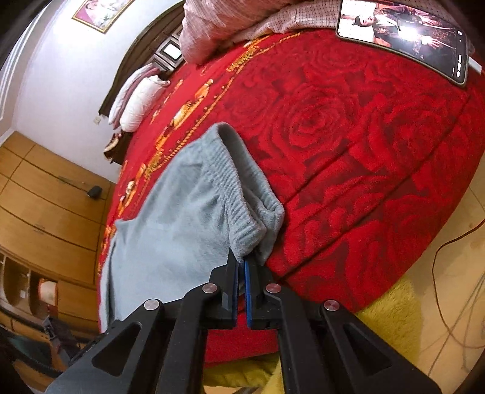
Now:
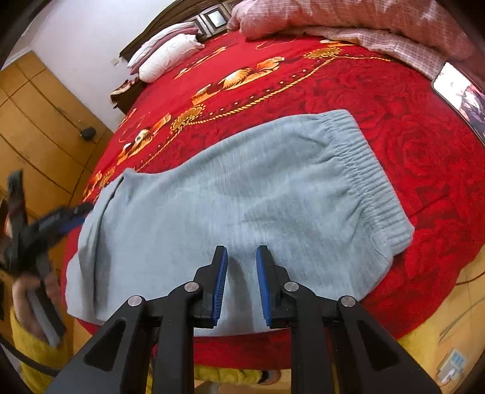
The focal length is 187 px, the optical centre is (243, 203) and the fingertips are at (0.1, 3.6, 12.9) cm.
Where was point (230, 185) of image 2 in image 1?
[165, 215]
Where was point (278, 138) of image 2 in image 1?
[175, 172]
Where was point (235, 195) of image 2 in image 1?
[169, 222]
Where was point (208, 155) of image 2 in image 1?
[150, 197]
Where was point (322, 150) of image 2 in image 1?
[201, 169]
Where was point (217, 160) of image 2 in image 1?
[156, 198]
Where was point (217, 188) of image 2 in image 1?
[160, 220]
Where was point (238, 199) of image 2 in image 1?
[171, 224]
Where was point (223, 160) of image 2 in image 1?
[158, 200]
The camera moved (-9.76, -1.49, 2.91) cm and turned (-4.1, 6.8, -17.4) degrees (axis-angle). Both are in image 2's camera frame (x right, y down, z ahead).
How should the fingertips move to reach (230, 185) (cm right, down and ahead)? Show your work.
In image 1: (165, 215)
Lens distortion: too large to triangulate
Depth by eye ≈ 15.2 cm
Right of the camera = (x - centre x) * depth / focal length = (230 - 243) * 15.2 / 187 = -1.1 cm
Down from the camera = (y - centre y) * depth / focal length = (185 - 203) * 15.2 / 187 = -1.5 cm
Offset = (right, down, depth) - fingertips = (-1.1, -1.5, 15.2) - (0.1, 3.6, 12.9) = (-1.2, -5.1, 2.3) cm
Between the fingers? no
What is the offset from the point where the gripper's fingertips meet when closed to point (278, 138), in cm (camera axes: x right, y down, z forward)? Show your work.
In image 1: (175, 172)
Lens distortion: small
With the camera's turn undone = (175, 172) rotated by (4.1, -6.8, 17.4) degrees = (163, 132)
Parallax in x = 163 - 278 = -115 px
Pixels from centre = 163 - 243 = -80 px
Depth = (focal length * move right - pixels from centre * move ahead) / parallax = (187 * (-9.76) - (-80) * 2.91) / (-115) = (-1825.12 - (-232.8)) / (-115) = -1592.32 / (-115) = 13.8 cm
Right of the camera ≈ 2.8 cm
Down from the camera ≈ -5.1 cm
Offset = (right, down, depth) - fingertips = (2.8, -5.1, 13.8) - (0.1, 3.6, 12.9) = (2.7, -8.7, 0.9) cm
Between the fingers? no
